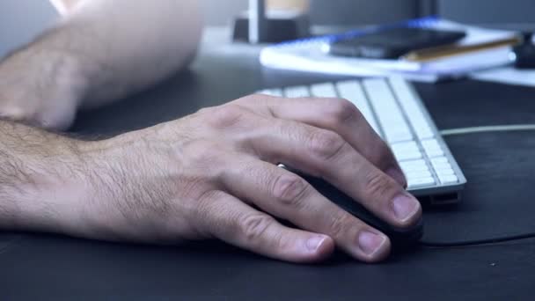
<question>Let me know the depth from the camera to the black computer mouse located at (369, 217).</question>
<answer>73.5 centimeters.</answer>
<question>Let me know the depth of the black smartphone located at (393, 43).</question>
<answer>117.4 centimeters.</answer>
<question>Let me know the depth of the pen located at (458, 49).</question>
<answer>116.9 centimeters.</answer>
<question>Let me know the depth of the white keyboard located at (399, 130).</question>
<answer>88.8 centimeters.</answer>
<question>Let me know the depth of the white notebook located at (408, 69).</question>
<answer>112.6 centimeters.</answer>
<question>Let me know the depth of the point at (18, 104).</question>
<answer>99.4 centimeters.</answer>
